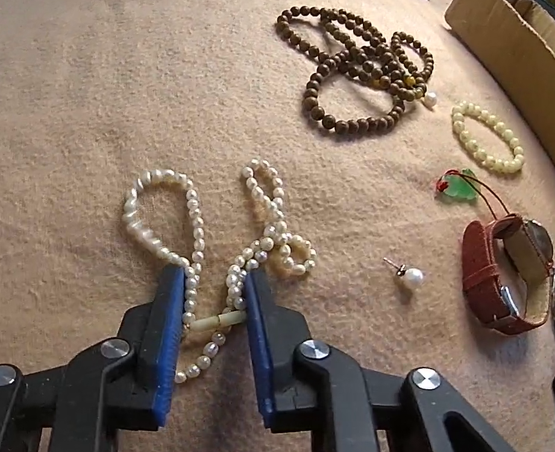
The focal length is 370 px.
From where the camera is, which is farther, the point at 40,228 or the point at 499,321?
the point at 499,321

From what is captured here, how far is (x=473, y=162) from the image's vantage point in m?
0.200

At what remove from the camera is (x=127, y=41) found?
16.0 centimetres

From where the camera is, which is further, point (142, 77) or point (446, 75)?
point (446, 75)

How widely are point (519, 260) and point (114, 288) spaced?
0.631ft

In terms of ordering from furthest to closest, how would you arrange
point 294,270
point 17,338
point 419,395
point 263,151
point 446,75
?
point 446,75 > point 263,151 > point 294,270 > point 17,338 > point 419,395

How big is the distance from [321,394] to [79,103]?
142 millimetres

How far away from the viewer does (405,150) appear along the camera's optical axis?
18.3 cm

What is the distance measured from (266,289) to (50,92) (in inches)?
4.89

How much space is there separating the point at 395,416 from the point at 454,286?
0.099m

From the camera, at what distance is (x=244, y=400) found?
110 millimetres

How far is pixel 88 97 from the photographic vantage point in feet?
0.453

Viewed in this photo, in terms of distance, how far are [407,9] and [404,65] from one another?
0.360ft

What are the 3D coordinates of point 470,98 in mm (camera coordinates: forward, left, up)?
(237, -147, 88)

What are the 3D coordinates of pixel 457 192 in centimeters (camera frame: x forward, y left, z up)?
(17.9, -9.5, 1.5)

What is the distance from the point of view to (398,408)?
0.072 metres

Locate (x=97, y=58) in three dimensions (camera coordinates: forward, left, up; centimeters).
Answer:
(14.9, 8.4, 7.9)

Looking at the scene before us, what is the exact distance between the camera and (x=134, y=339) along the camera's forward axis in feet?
0.271

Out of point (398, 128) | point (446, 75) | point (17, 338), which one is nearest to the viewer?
point (17, 338)

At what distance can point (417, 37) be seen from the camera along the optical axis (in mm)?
256

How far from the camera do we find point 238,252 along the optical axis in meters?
0.130

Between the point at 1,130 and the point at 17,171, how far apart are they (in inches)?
0.95

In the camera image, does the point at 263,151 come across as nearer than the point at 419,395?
No
